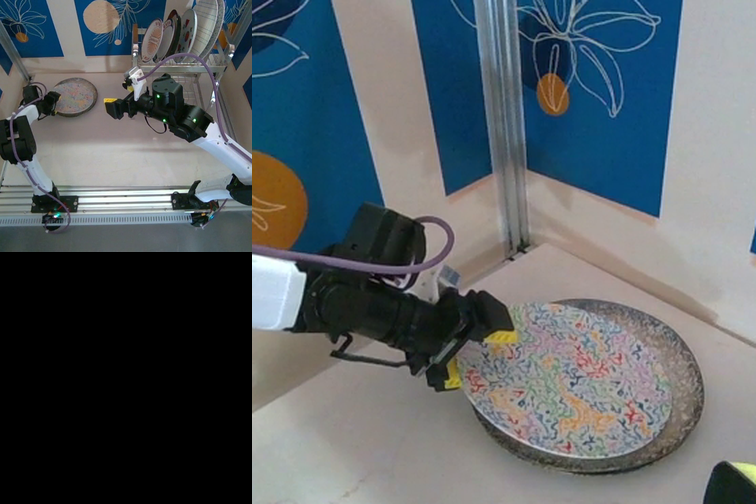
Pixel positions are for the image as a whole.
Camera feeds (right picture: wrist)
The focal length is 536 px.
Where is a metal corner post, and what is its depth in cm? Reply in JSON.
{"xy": [501, 109], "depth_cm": 81.6}
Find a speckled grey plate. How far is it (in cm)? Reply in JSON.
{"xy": [684, 398], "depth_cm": 60.0}
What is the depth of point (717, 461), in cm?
56.4
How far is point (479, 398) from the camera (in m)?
0.620
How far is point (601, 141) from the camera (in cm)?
72.7
